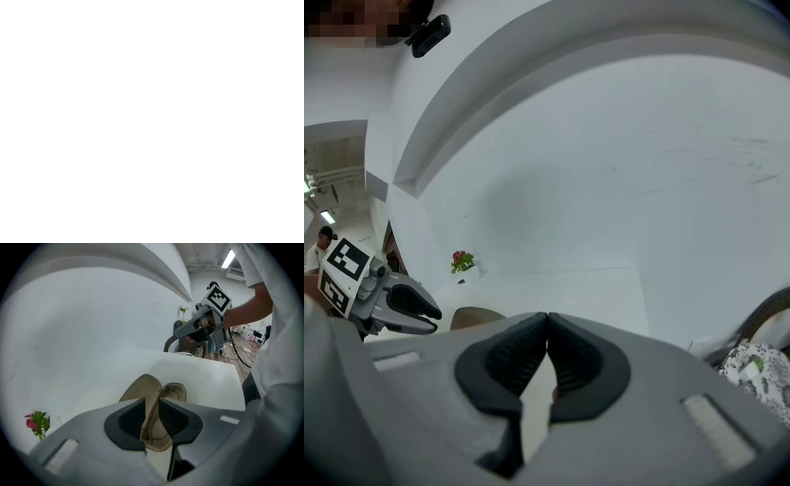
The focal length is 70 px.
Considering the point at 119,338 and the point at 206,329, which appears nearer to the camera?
the point at 206,329

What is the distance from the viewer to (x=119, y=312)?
0.346 m

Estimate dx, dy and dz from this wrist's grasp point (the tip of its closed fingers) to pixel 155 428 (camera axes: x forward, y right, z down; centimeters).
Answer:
(2.5, 0.0, 10.2)

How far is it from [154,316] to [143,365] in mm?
580

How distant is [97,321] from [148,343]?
1.493 ft

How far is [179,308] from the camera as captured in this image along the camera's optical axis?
126.8 cm

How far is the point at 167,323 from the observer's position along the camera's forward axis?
95.8cm

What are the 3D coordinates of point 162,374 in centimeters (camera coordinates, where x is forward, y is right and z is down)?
(27.2, 4.2, 4.3)

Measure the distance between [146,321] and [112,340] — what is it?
36.5cm

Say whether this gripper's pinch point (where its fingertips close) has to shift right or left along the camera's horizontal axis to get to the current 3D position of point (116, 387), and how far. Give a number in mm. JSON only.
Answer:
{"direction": "left", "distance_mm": 152}

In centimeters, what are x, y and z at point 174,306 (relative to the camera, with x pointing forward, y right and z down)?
(108.4, 41.4, -107.2)

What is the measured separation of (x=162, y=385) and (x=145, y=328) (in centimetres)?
51.7

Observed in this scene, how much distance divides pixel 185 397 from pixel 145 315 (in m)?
0.635

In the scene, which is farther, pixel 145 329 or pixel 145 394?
pixel 145 329

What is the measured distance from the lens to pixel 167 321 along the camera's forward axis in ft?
3.081

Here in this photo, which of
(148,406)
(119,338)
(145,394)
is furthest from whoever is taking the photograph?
(119,338)

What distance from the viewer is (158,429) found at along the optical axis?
0.434ft

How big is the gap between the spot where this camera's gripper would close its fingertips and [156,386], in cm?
10.2

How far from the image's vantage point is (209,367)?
0.251 metres

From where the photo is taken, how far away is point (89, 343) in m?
0.265

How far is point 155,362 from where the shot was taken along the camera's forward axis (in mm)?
338

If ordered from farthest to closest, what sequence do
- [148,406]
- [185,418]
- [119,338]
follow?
[119,338] → [148,406] → [185,418]

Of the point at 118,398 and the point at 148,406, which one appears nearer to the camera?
the point at 148,406

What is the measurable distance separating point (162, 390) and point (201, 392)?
123mm

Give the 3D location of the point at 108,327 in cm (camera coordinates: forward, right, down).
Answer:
(32.4, -23.2, -19.1)

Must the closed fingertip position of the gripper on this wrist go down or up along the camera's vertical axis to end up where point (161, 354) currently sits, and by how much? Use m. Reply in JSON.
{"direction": "up", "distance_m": 0.104}

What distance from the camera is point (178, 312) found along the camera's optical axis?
132.6 cm
